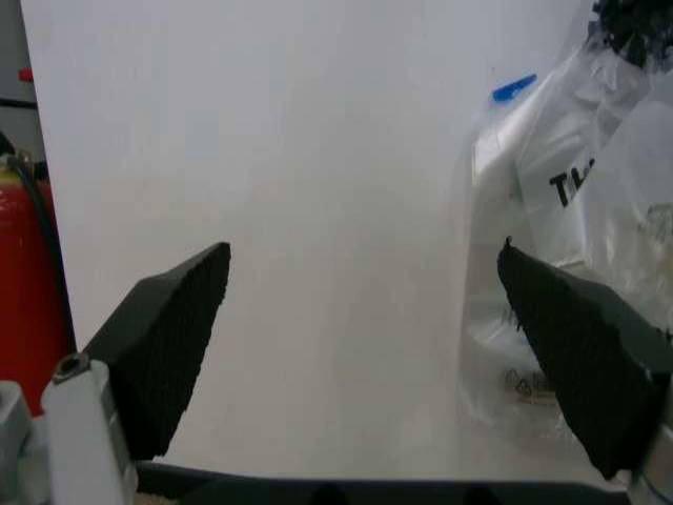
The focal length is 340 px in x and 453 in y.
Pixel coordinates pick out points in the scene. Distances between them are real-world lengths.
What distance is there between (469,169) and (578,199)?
5.15 inches

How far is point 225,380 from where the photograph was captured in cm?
55.5

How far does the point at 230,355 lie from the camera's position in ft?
1.789

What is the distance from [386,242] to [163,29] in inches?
14.88

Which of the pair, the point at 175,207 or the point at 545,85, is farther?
the point at 175,207

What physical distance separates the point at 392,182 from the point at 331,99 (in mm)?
117

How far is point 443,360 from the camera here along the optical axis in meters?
0.502

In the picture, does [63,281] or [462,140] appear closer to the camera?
[462,140]

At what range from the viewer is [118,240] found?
0.533 meters

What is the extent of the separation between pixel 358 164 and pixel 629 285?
34.8cm

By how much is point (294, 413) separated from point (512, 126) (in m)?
0.438

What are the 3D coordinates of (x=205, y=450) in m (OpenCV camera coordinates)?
(-0.225, 0.254, 0.586)

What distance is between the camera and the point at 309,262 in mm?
501

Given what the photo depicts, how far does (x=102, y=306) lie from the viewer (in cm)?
55.9

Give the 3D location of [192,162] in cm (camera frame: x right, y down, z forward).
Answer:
(-20.8, -10.0, 49.5)

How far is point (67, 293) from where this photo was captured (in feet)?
1.877

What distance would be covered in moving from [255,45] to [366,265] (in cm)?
27.1

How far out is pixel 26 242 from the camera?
54.3 cm

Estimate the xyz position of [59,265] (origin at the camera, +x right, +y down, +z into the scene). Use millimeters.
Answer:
(-463, 14, 564)

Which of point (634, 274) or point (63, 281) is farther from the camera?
point (63, 281)

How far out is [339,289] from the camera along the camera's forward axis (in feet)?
1.650
